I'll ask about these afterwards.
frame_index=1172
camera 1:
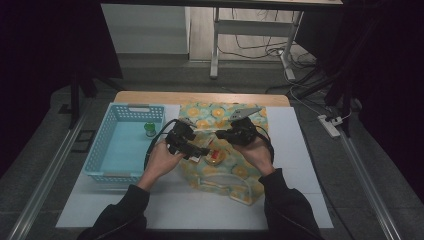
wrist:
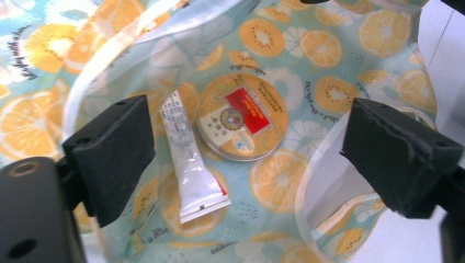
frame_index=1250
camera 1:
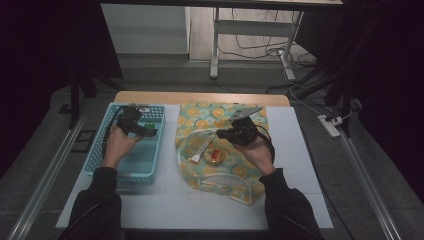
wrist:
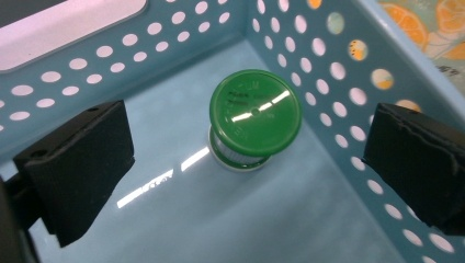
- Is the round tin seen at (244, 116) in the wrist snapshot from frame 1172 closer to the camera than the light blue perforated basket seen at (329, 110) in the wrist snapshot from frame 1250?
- No.
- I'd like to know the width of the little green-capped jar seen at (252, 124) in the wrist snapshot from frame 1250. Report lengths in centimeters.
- 3.9cm.
